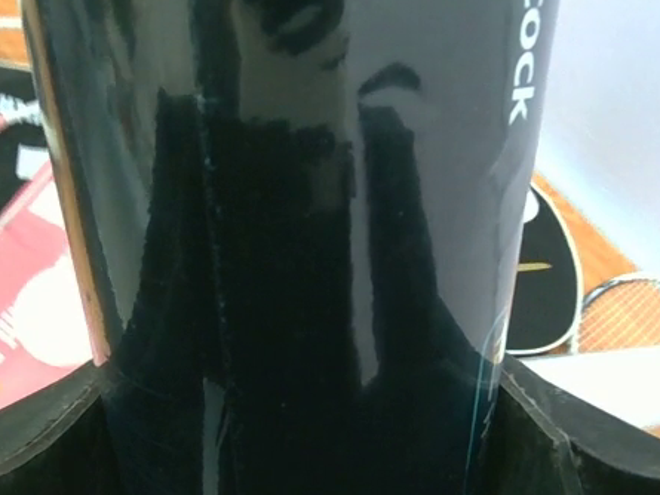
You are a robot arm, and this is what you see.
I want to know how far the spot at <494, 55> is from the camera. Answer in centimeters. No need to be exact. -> As far as I can tell, the spot at <494, 55> is 6 cm from the camera.
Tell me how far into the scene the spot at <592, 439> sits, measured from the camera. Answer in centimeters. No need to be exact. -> The depth at the spot at <592, 439> is 8 cm.
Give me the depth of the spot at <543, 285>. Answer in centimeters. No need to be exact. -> Looking through the camera, the spot at <543, 285> is about 56 cm away.
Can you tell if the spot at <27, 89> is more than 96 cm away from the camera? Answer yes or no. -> No.
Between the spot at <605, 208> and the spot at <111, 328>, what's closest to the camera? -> Of the spot at <605, 208> and the spot at <111, 328>, the camera is closer to the spot at <111, 328>.
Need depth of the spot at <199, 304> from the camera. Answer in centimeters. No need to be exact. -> The camera sees the spot at <199, 304> at a depth of 7 cm.
